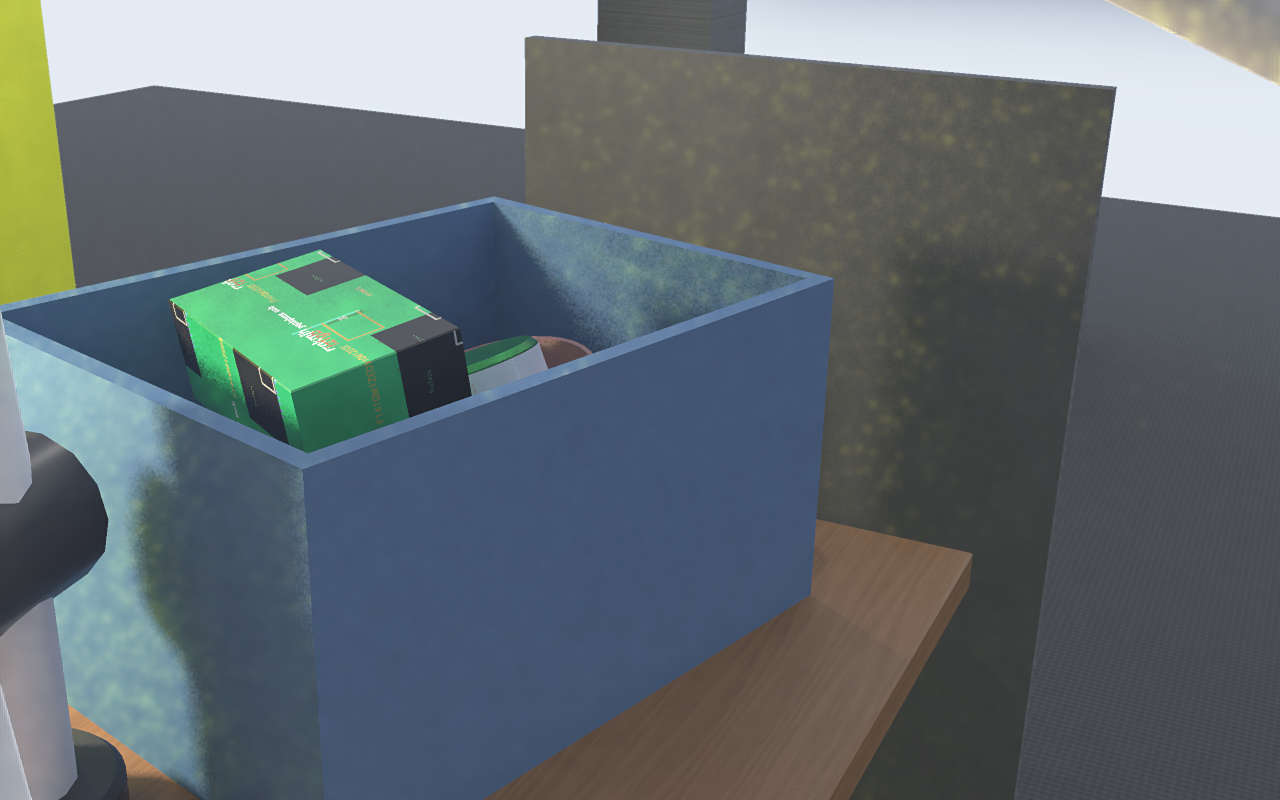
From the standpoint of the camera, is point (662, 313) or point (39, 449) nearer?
point (39, 449)

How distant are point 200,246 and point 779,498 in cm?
362.1

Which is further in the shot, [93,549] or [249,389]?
[249,389]

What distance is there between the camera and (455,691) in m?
0.718

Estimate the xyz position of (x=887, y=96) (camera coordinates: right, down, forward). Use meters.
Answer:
(0.218, -0.267, 1.278)

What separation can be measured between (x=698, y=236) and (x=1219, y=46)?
41.43 inches

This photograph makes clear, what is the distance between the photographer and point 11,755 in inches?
17.09

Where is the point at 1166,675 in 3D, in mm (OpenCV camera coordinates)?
(780, 408, 2150)

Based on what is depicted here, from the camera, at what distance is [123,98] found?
647.8cm

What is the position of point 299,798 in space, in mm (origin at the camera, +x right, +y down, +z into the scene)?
(-160, 187, 682)

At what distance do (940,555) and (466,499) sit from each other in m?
0.455

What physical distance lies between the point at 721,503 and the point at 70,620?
372mm

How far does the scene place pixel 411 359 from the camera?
0.748 meters

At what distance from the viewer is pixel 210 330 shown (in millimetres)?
789

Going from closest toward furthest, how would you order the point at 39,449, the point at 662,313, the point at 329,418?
the point at 39,449 → the point at 329,418 → the point at 662,313

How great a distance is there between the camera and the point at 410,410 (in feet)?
2.488

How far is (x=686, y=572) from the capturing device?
0.849 m

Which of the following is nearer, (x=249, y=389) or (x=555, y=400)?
(x=555, y=400)

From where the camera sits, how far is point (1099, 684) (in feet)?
6.964

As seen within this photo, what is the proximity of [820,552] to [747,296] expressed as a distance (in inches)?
8.33

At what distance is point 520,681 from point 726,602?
180mm

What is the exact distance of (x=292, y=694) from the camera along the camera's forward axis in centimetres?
66.1

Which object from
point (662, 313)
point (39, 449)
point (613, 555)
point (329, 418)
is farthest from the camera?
point (662, 313)
